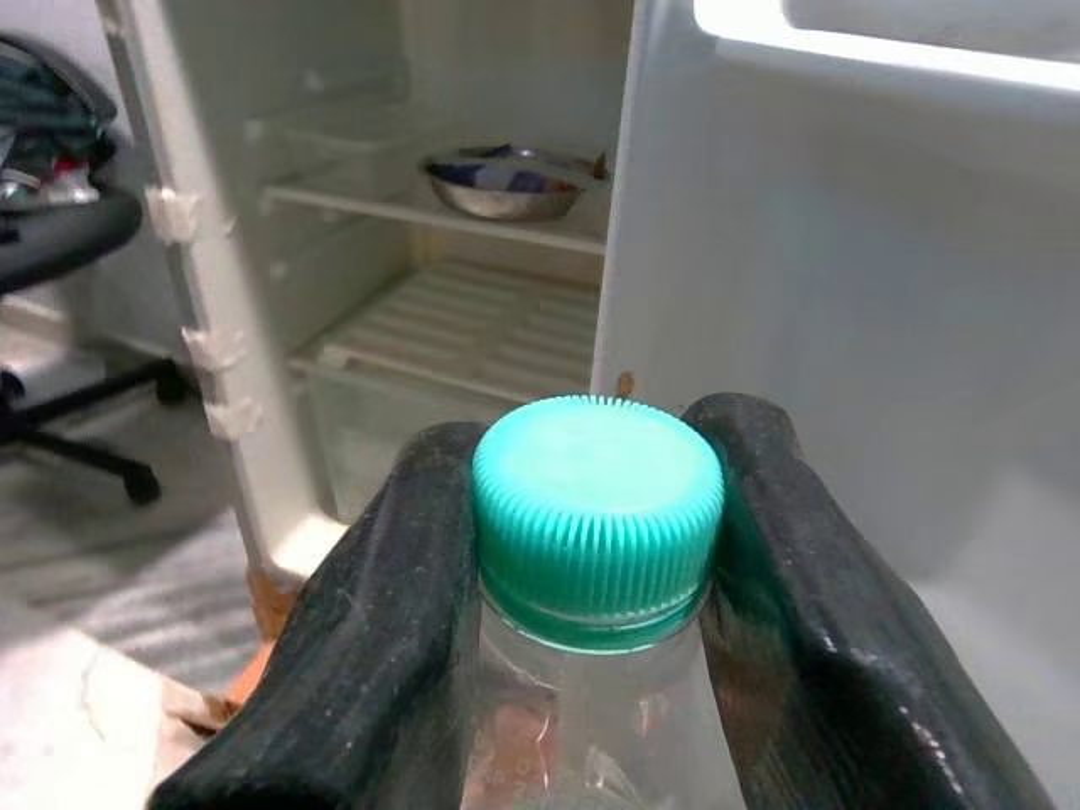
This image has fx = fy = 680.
Which direction, right or left, would a robot push the green cap at 598,490 to get it to the crisper drawer at 365,414?
Answer:
left
Hey, can you tell me if the green cap at 598,490 is narrower than 60mm?
Answer:
yes
relative to the camera, is the crisper drawer at 365,414 farther or closer than the green cap at 598,490?
Answer:
farther
